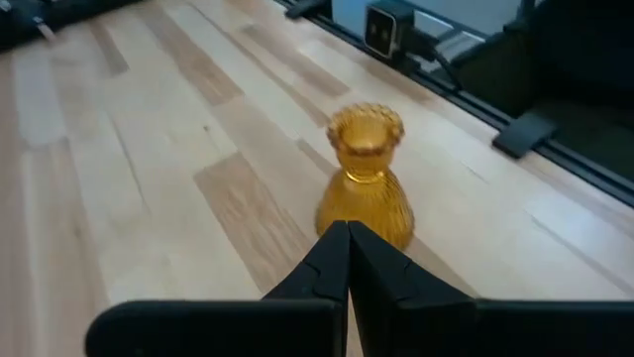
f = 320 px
what is distance between the spot at 277,262 and the spot at 119,210
Measure in cm. Tell me briefly. Just about 15.2 centimetres.
Distance of the spot at 119,210 from the lens in cm? Answer in a sentence. The depth is 27.1 centimetres.
Depth reading at the spot at 498,208 in cm? Answer in a sentence. It's roughly 23.2 centimetres from the lens.
At what distance from the camera does the spot at 277,262 appear in cm? Answer in a sentence. It's roughly 22.6 centimetres from the lens.
How much distance lies between the spot at 196,281 and the spot at 76,105, point to point in cm? Tell me briefly. 30.2 centimetres or so.
From this vantage point, how far off is the spot at 76,105 in cm? Answer in a sentence. I'd estimate 37.9 centimetres.
What's the camera depth reading for the spot at 565,339 in cm? Tell me briefly. Maybe 3.6 centimetres.
